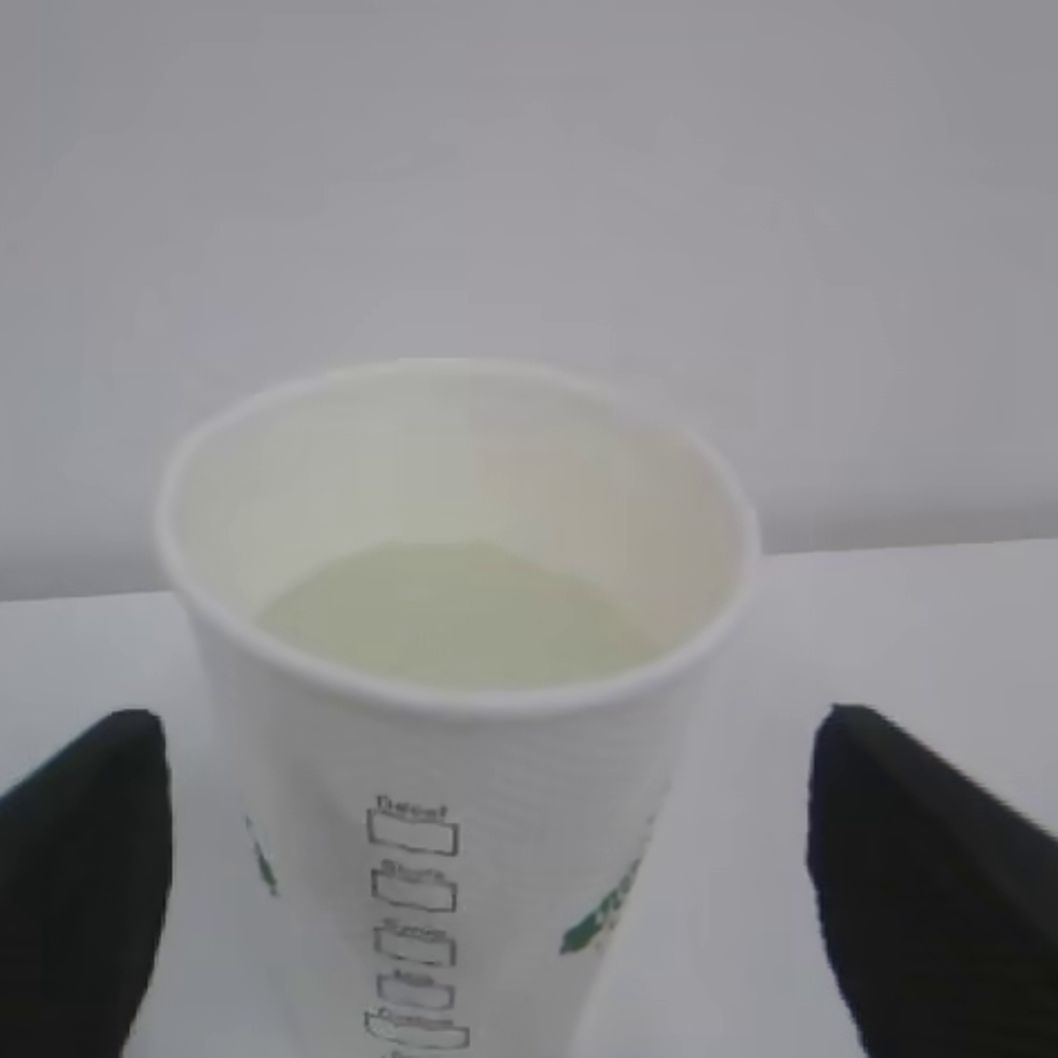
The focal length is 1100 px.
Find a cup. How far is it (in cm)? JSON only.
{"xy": [459, 761], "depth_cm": 12.8}
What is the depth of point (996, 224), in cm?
31.9
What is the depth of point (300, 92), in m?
0.27
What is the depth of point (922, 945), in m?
0.09
